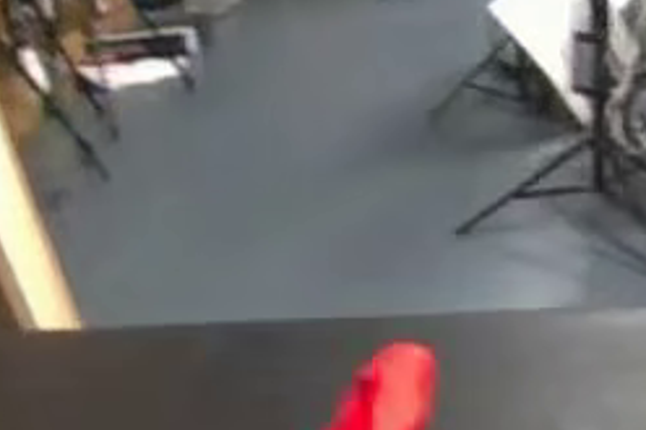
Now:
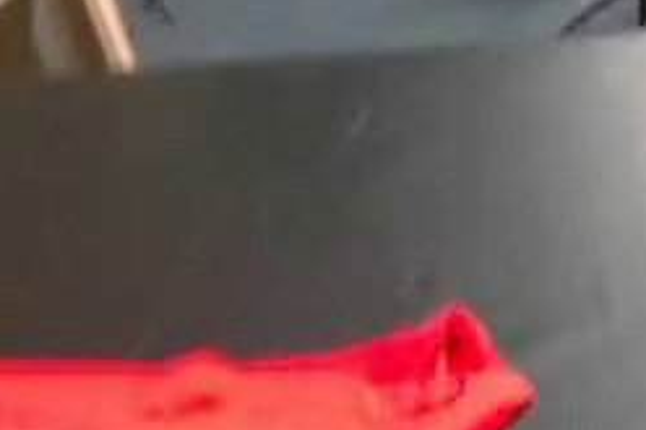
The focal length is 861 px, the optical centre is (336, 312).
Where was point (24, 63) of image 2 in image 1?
out of view
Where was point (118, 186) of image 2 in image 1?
out of view
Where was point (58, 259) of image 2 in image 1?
out of view
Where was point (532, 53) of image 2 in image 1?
[535, 352]
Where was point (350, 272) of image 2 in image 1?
out of view
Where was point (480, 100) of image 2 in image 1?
out of view
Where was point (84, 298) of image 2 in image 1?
out of view
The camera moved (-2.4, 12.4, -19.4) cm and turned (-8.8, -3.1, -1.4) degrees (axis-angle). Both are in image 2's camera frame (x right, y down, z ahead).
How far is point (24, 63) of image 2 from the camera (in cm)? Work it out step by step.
Match in image 1: out of view, so can't triangulate
Estimated depth ~ 125.2 cm
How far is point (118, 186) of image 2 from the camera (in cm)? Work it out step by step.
Match in image 1: out of view, so can't triangulate
Estimated depth ~ 48.8 cm
